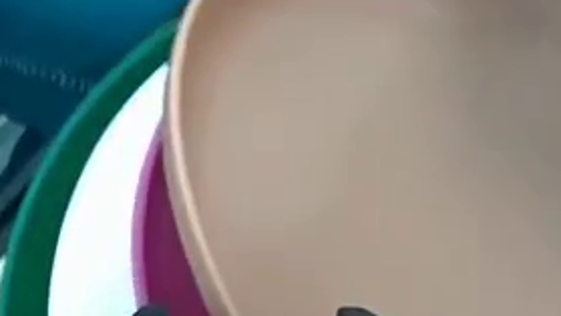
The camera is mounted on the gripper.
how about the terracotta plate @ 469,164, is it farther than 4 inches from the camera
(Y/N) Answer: Y
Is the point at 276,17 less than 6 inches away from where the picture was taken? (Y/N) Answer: N
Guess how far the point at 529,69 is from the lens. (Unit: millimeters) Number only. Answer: 228
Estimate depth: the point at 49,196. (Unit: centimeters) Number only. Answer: 19.9
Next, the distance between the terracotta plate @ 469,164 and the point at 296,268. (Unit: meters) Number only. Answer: 0.077
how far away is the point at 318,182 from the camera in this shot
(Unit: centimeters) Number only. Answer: 17.4
